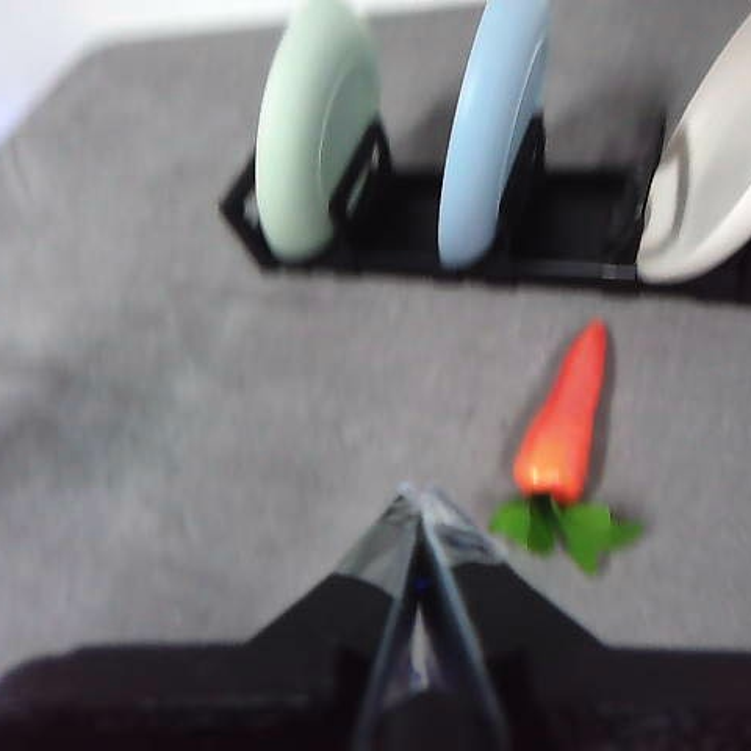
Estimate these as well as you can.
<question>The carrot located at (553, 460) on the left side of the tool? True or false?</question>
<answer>false</answer>
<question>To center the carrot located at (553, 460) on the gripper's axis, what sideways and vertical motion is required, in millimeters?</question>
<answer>76 mm right; 121 mm down</answer>
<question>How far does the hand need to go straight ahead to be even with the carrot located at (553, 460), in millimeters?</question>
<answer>243 mm</answer>
